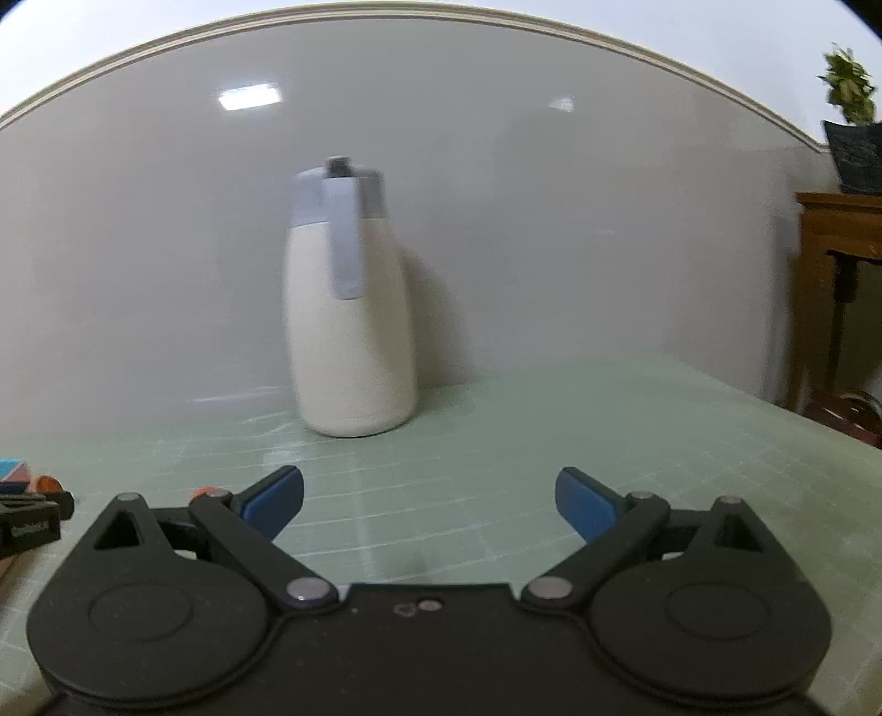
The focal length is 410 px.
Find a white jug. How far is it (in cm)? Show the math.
Position in the image: (350, 341)
Edges: (286, 304), (405, 289)
Size in pixels = sqrt((405 - 286)**2 + (304 - 289)**2) = 120 px
Physical size ~ 11.8 cm
Depth = focal length * physical size / size in pixels = 410 * 11.8 / 120 = 40.3 cm
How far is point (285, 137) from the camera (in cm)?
42.2
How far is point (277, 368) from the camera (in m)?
0.494
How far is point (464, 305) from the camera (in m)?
0.520
